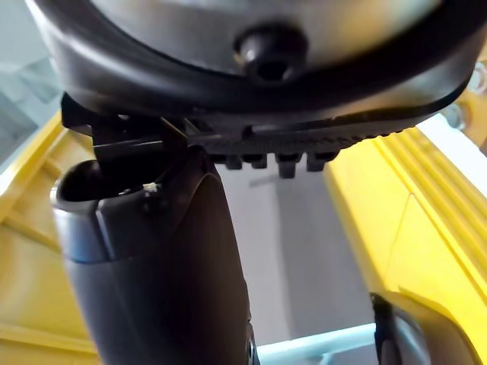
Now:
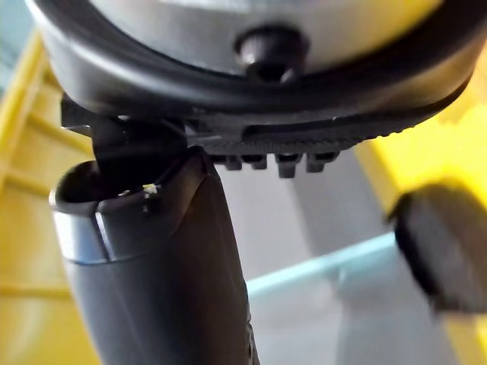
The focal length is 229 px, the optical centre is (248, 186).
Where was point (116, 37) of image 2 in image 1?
on the gripper
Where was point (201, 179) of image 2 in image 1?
on the gripper
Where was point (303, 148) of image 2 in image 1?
on the gripper
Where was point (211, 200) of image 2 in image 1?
on the gripper
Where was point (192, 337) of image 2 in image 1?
on the gripper
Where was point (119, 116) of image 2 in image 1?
on the gripper
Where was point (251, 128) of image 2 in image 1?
on the gripper
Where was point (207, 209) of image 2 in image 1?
on the gripper
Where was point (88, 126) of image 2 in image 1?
on the gripper
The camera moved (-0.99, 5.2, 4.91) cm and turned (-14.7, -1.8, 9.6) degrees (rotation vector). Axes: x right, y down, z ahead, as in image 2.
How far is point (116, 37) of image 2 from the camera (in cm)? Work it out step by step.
Match in image 1: it moves with the camera, so can't triangulate
Estimated depth ≈ 4.6 cm
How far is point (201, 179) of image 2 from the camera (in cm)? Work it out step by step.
Match in image 1: it moves with the camera, so can't triangulate
Estimated depth ≈ 6.9 cm
